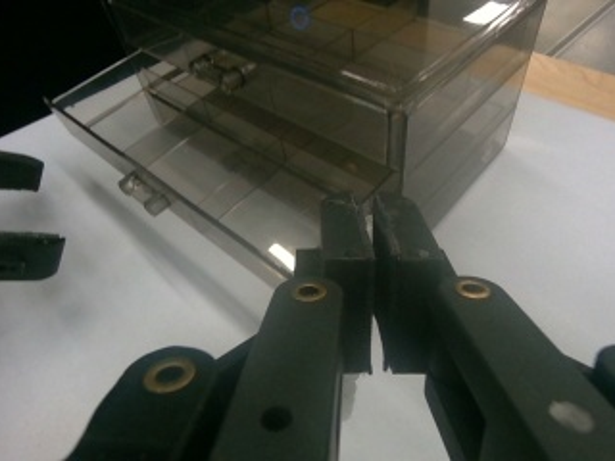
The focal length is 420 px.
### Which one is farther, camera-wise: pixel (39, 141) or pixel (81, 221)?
Pixel (39, 141) is further.

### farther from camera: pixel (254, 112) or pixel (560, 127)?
Pixel (560, 127) is deeper.

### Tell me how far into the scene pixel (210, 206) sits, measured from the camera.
Pixel (210, 206) sits about 0.284m away.

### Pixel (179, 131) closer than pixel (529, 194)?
no

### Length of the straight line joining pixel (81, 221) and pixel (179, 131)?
About 0.100m, straight-line.

